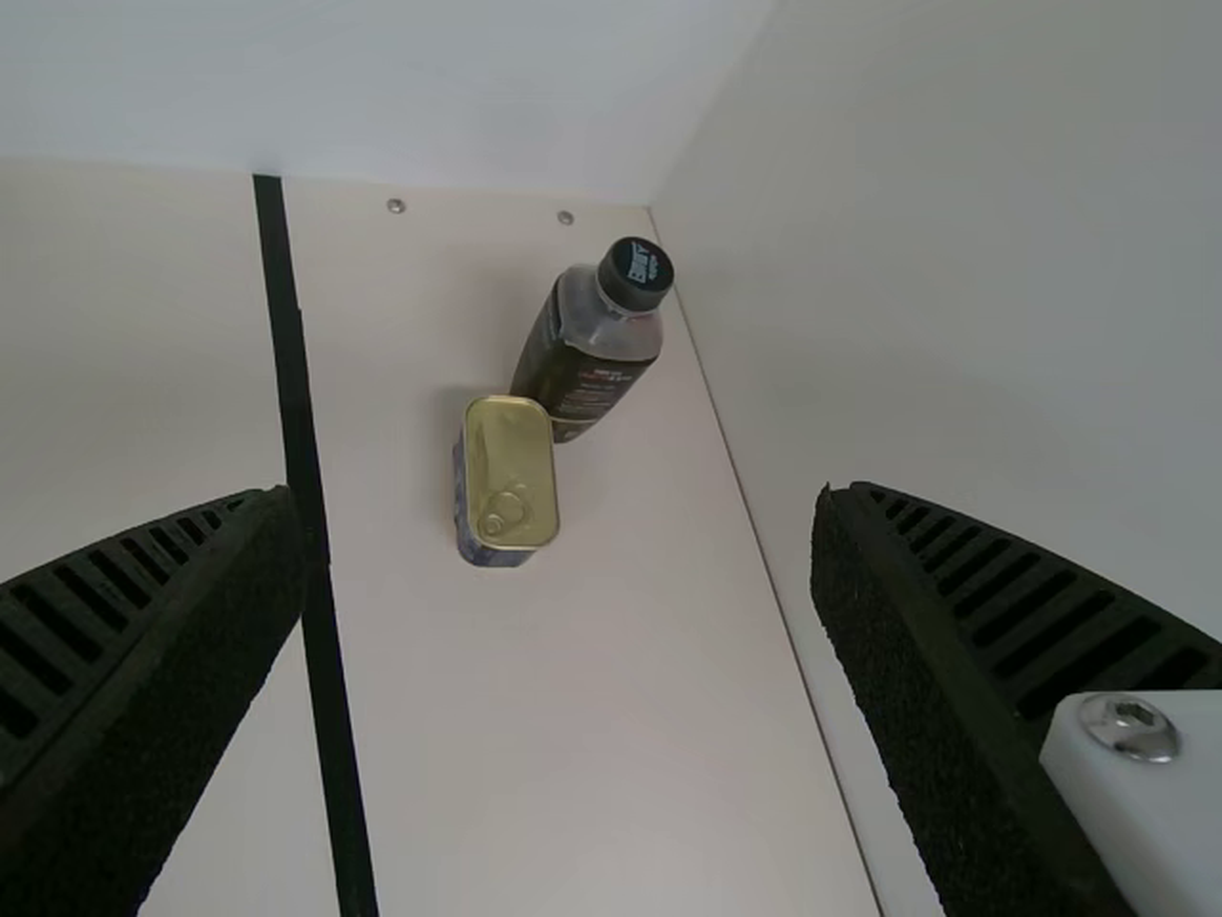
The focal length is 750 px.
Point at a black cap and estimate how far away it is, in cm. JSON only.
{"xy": [634, 268], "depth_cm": 40.7}
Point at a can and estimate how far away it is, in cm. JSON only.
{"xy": [506, 514], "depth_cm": 44.6}
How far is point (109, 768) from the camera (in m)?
0.067
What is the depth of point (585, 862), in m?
0.421
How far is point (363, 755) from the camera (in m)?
0.402
